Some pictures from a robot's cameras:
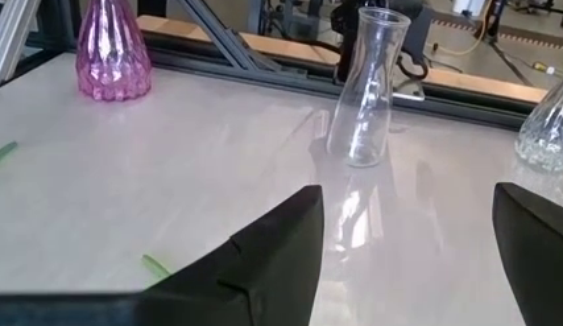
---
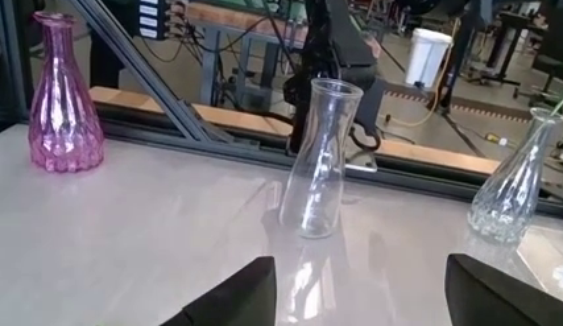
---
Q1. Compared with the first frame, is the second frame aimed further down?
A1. no

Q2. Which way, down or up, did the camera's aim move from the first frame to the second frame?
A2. up

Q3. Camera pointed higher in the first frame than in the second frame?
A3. no

